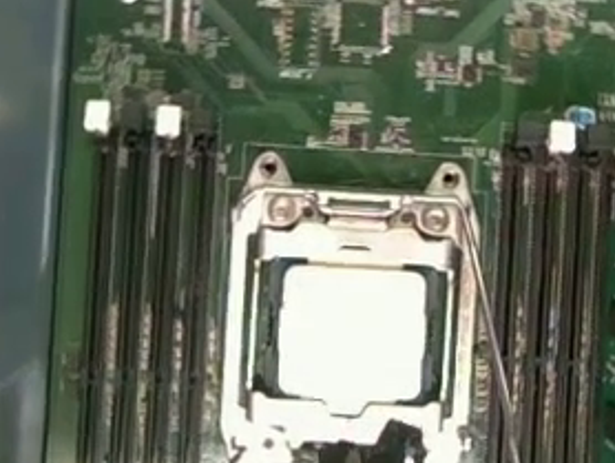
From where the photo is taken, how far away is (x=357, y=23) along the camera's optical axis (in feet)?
0.884

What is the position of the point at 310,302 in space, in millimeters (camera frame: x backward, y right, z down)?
(-269, 1, 21)

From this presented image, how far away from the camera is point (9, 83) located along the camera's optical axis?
0.226 m

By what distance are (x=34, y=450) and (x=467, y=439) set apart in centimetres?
13.4

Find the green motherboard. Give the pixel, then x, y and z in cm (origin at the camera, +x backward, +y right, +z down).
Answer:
[337, 27], at (-27.0, 0.9, -6.4)

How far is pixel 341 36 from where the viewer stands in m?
0.270

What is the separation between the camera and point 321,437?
10.82 inches

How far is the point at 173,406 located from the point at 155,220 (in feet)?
0.189

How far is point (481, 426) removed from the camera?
280 mm

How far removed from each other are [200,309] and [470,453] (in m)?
0.095

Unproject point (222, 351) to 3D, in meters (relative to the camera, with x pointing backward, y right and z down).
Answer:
(-0.278, -0.026, 0.036)

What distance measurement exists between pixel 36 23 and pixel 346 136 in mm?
98

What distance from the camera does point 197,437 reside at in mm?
279

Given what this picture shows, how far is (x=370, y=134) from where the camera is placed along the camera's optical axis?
0.273m

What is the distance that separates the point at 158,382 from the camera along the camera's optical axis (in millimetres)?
277
